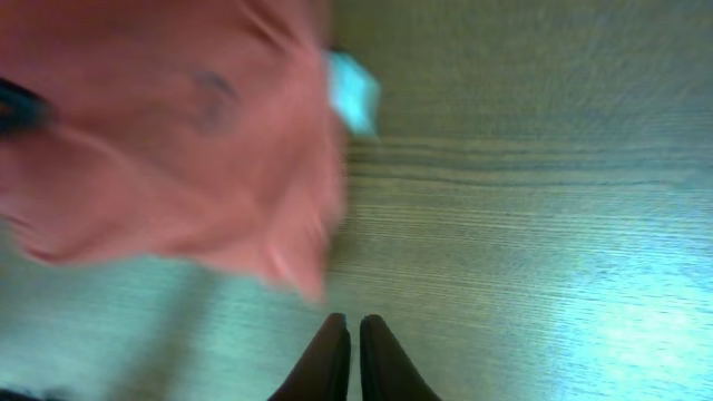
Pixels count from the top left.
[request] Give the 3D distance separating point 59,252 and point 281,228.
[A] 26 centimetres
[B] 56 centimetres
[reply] A
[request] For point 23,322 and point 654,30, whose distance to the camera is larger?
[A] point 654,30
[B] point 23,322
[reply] B
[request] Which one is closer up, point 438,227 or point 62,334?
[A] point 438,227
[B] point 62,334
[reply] A
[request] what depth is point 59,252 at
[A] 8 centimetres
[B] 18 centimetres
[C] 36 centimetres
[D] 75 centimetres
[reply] C
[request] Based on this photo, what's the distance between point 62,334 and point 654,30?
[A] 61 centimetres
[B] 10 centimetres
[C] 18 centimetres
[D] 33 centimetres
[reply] A
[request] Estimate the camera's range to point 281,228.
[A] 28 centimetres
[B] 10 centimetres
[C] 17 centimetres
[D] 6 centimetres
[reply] A
